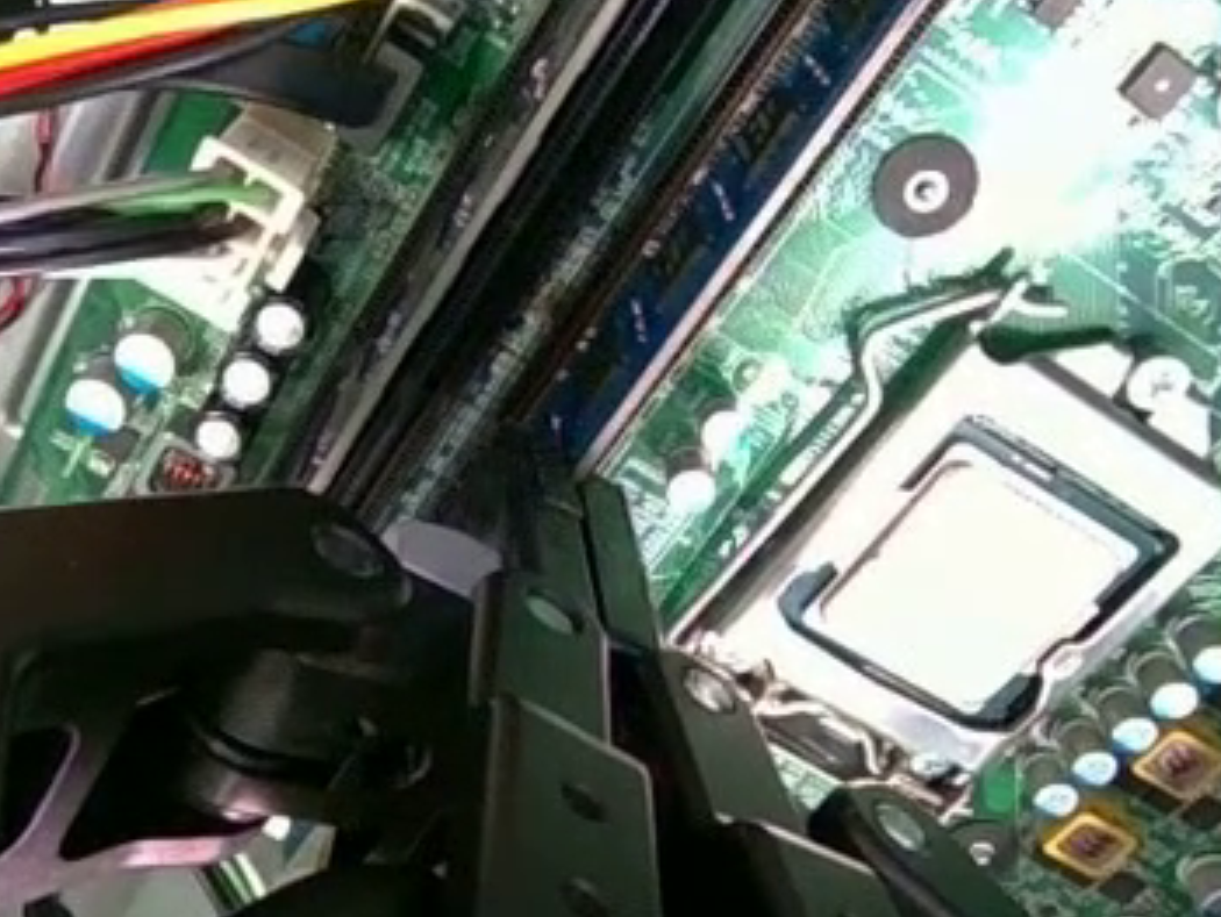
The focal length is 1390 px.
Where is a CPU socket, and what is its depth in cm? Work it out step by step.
Pixel: (989, 538)
Edges: (809, 700), (1121, 405)
Apparent span = sqrt((1121 - 809)**2 + (700 - 405)**2) = 429 px
Real span ~ 5.6 cm
Depth = focal length * real span / apparent span = 1390 * 5.6 / 429 = 18.1 cm
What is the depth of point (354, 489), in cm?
18.0
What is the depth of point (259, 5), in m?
0.117
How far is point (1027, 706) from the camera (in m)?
0.192
